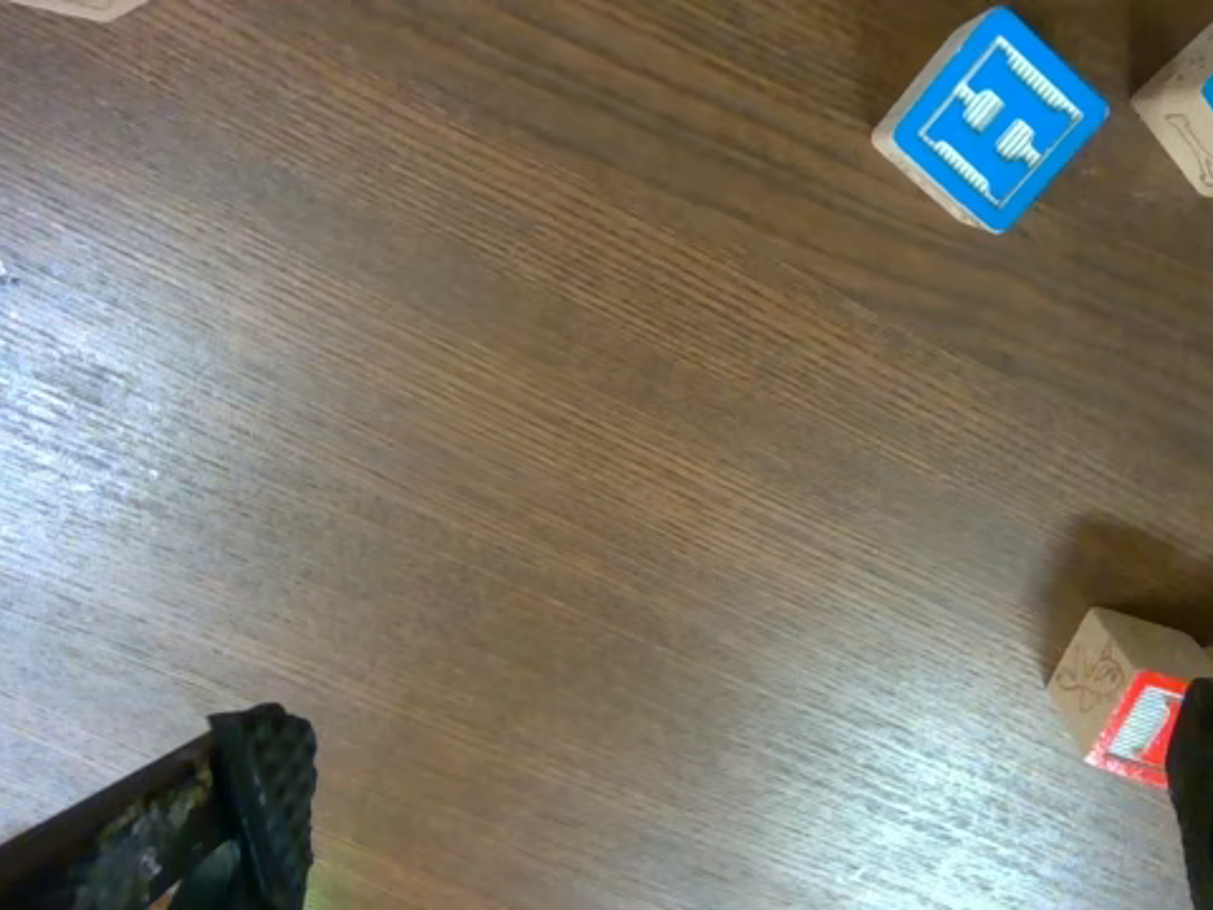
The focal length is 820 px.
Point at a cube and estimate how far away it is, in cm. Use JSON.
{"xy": [1133, 661], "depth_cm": 19.5}
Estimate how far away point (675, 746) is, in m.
0.243
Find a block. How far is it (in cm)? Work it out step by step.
Pixel: (986, 127)
Edge pixels: (928, 66), (1053, 177)
Apparent size = √((1053 - 928)² + (177 - 66)²) = 167 px
Real size ≈ 3.2 cm
Depth = focal length × real size / apparent size = 820 × 3.2 / 167 = 15.7 cm
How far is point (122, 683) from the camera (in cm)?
24.6
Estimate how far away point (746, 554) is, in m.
0.220
